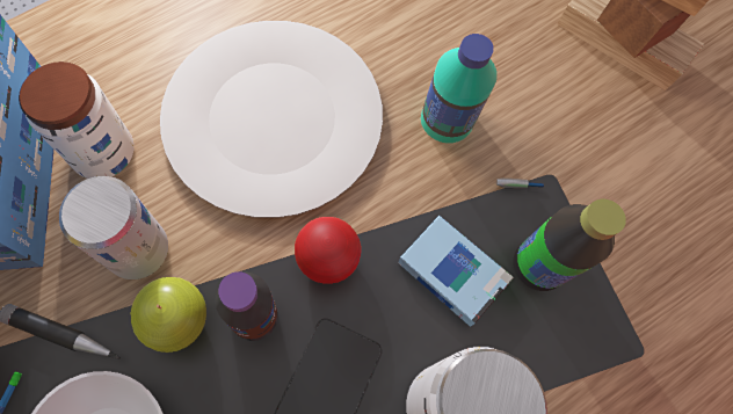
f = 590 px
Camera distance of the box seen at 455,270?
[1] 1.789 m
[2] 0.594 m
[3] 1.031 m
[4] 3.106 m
2
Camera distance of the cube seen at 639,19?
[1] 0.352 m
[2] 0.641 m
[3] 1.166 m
2
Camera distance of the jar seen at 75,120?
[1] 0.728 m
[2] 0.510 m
2
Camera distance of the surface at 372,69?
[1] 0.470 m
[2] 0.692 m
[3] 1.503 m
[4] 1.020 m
2
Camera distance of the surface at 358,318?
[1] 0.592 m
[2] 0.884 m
1
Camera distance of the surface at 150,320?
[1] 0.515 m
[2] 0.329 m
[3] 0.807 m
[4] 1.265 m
1
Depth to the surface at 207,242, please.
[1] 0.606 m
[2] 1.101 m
1
